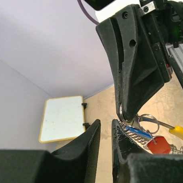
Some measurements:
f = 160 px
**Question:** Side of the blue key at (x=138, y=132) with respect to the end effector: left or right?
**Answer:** The blue key at (x=138, y=132)? right.

